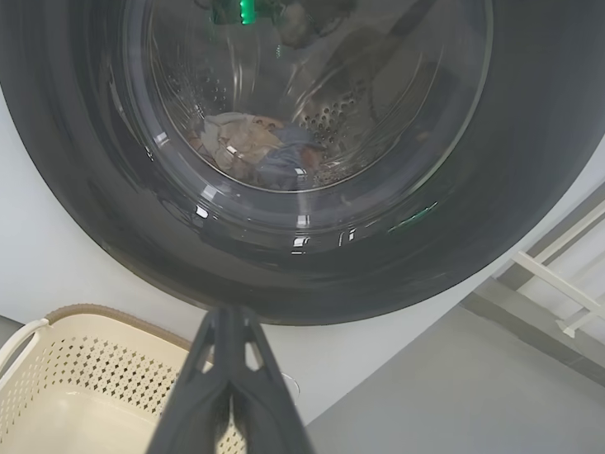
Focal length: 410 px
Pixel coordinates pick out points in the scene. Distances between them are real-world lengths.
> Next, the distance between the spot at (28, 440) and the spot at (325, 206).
The real-world distance between the spot at (28, 440) and the spot at (325, 206) is approximately 16.5 inches.
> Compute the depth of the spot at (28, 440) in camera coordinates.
From where the picture was taken, the spot at (28, 440) is about 15.6 inches away.
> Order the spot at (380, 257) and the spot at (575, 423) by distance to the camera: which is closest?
Of the spot at (575, 423) and the spot at (380, 257), the one nearer the lens is the spot at (380, 257).
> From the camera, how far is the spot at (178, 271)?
The spot at (178, 271) appears at a camera distance of 14.8 inches.
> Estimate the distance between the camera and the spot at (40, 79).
From where the picture was taken, the spot at (40, 79) is about 11.2 inches away.
